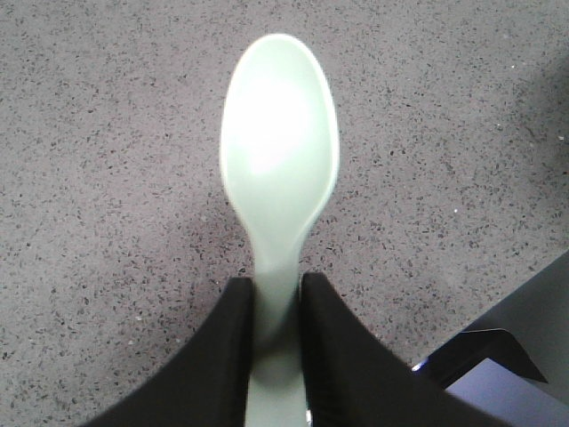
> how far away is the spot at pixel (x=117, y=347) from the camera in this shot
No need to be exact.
Close to 0.25 meters.
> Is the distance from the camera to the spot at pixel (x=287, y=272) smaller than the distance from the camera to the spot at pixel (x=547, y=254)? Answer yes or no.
Yes.
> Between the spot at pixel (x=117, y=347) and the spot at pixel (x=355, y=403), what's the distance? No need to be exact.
My estimate is 0.22 meters.
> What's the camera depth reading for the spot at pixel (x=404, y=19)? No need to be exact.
It's about 0.34 meters away.
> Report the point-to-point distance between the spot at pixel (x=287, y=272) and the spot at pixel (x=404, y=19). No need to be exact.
0.29 meters or so.
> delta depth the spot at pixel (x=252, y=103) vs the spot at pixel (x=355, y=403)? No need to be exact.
0.05 meters.
